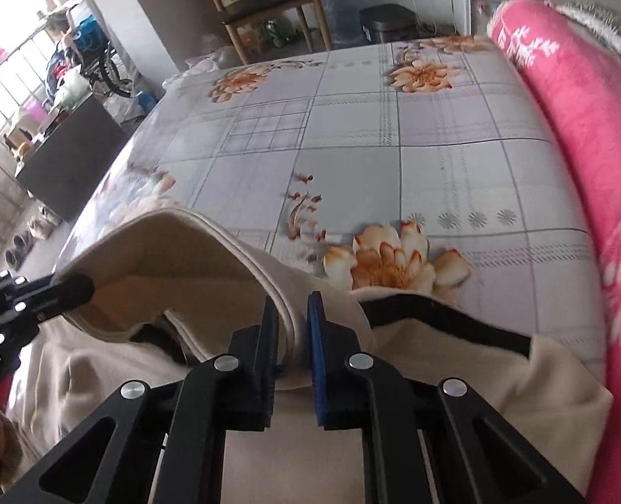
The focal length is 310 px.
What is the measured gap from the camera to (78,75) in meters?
0.977

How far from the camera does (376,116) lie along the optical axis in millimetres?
296

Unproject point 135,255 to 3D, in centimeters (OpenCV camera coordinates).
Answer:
(-9.9, 0.4, 15.4)

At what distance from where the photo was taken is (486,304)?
0.177 meters

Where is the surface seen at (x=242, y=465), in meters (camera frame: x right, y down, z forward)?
(-0.039, 0.133, 0.152)

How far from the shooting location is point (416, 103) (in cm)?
29.0

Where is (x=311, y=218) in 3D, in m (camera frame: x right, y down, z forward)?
(0.001, -0.028, 0.251)

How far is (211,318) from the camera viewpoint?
0.501ft

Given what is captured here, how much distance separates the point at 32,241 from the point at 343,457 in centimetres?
198.9

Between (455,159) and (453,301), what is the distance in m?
0.129

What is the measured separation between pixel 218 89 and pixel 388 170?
0.330 m

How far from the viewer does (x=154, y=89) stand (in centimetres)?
138.9

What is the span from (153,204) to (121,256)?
0.186 m

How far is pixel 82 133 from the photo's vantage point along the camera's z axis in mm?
1033

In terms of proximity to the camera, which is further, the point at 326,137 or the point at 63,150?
the point at 63,150

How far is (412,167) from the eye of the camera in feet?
0.821

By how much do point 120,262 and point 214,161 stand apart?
203 millimetres

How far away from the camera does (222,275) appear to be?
16.0 cm

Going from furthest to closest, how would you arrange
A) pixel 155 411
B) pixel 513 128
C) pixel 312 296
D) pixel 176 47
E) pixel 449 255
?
pixel 176 47 → pixel 513 128 → pixel 449 255 → pixel 312 296 → pixel 155 411

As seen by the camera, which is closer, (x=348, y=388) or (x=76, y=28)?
(x=348, y=388)

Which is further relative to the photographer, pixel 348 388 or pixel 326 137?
pixel 326 137

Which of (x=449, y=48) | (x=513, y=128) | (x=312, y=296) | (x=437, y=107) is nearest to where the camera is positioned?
(x=312, y=296)

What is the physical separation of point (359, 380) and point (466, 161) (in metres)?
0.231
